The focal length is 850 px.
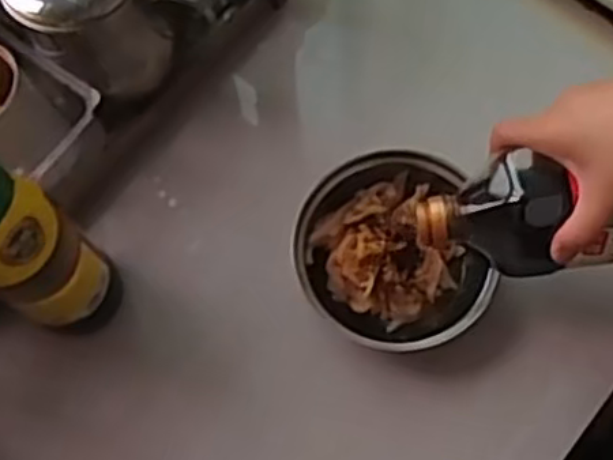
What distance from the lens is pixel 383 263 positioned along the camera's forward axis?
582 mm

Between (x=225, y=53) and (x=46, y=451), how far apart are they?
0.33m

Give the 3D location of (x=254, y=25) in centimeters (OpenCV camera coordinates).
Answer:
(-4.0, -16.2, 70.5)

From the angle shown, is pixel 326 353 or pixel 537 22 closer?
pixel 326 353

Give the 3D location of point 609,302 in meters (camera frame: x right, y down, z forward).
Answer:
(0.219, 0.052, 0.597)

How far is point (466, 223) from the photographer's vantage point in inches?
20.77

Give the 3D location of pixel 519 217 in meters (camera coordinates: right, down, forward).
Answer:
(0.128, -0.008, 0.506)

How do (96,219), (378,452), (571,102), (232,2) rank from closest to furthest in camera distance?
(571,102) < (378,452) < (96,219) < (232,2)

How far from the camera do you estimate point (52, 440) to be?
594mm

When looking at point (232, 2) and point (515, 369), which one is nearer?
point (515, 369)

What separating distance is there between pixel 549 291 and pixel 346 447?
0.18 metres

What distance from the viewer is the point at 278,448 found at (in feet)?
1.96

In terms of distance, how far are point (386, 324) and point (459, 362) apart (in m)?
0.06

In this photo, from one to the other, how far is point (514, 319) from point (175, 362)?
0.25 meters

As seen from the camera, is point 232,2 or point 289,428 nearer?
point 289,428

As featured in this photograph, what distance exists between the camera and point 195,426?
0.60 m

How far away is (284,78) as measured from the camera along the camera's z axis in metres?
0.70

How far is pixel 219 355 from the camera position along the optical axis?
61.7cm

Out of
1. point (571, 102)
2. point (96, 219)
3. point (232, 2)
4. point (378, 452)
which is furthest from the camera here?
point (232, 2)

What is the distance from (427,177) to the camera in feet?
2.05

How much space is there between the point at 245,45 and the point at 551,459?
0.40 meters

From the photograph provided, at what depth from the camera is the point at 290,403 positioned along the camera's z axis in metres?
0.61

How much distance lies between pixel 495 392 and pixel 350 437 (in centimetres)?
11.0
